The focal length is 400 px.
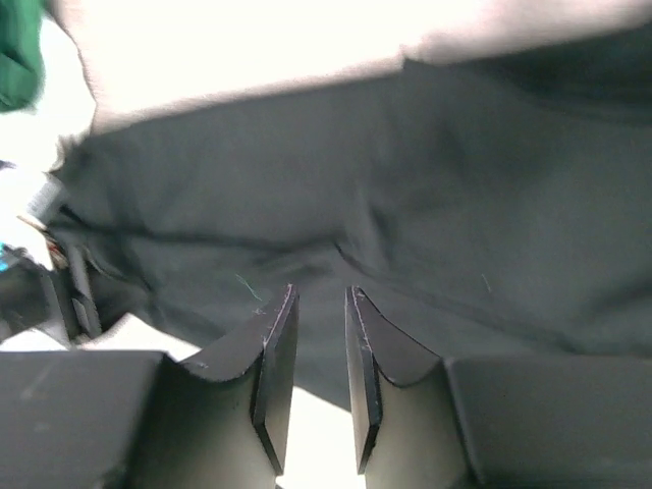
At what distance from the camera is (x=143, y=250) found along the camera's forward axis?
15.95 inches

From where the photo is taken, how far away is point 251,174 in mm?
280

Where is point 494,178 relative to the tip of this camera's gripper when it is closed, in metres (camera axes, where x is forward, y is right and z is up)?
(0.044, 0.084, 0.050)

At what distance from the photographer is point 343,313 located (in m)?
0.289

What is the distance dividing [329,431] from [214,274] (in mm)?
177

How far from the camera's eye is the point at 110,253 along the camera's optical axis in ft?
1.398

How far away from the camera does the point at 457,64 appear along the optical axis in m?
0.180

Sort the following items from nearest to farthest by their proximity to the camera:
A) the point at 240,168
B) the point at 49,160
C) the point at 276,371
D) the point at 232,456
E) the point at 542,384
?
the point at 542,384
the point at 232,456
the point at 276,371
the point at 240,168
the point at 49,160

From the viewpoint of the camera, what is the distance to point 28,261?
31.8 centimetres

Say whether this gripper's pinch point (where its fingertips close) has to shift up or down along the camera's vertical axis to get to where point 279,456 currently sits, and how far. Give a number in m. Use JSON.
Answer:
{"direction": "down", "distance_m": 0.034}

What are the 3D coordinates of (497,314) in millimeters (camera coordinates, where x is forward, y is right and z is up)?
(224, 96, -40)

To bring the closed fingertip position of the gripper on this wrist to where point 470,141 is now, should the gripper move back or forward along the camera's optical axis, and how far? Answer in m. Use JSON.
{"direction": "forward", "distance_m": 0.042}

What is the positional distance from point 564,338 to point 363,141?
0.495ft

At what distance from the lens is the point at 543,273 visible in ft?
0.657

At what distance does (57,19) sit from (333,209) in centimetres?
28.1

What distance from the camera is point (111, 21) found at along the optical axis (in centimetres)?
28.9

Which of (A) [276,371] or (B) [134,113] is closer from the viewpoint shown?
(A) [276,371]

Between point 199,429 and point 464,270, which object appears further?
point 464,270

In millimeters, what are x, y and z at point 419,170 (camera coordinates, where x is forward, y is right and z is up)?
(211, 49, 39)

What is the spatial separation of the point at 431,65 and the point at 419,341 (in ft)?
0.549

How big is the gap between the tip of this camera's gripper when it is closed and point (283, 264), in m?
0.155

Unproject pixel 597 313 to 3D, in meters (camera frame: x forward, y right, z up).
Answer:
(0.195, 0.133, -0.034)

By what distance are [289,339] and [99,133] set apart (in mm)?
337

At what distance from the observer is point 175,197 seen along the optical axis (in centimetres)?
33.8

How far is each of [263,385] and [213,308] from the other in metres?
0.324

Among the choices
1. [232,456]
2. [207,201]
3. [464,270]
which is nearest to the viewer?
[232,456]

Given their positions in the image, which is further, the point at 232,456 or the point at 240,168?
the point at 240,168
